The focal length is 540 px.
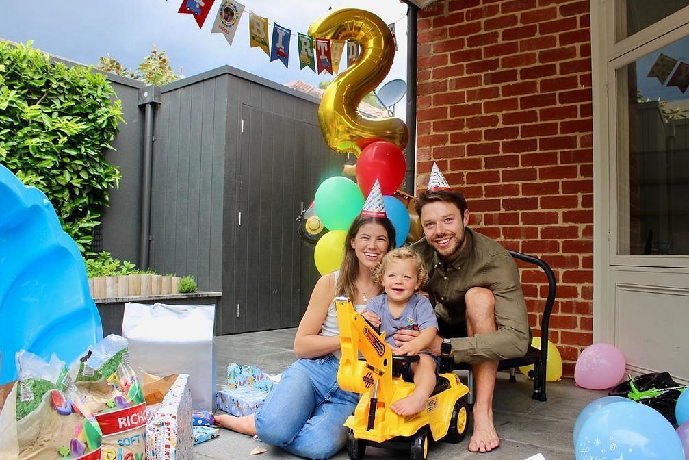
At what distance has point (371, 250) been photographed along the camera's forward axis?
2260 mm

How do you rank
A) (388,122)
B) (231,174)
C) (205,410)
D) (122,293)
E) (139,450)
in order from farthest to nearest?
(231,174) > (122,293) > (388,122) > (205,410) > (139,450)

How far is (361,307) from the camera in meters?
2.27

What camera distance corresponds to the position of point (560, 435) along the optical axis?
230cm

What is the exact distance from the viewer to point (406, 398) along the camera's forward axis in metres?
1.91

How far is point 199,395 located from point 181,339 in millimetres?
277

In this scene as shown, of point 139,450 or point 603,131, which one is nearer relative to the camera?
point 139,450

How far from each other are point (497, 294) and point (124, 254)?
4.99 metres

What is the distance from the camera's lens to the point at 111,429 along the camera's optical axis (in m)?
1.57

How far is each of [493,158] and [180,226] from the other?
145 inches

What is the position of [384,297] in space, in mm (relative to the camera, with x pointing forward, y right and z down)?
(2184, 163, 271)

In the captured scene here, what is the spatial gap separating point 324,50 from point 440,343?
103 inches

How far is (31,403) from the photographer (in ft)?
4.26

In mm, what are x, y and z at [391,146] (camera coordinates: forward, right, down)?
(3339, 287, -517)

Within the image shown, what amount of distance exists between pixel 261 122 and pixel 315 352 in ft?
13.8

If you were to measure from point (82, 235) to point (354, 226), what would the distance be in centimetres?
431

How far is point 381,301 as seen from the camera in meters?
2.17

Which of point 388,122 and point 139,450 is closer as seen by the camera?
point 139,450

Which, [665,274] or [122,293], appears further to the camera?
[122,293]

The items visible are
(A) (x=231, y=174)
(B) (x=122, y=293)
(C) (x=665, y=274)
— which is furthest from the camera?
(A) (x=231, y=174)

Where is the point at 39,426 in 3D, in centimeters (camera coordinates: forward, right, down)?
(129, -72, 46)

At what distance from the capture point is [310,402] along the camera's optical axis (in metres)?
2.10

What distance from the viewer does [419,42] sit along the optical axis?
161 inches
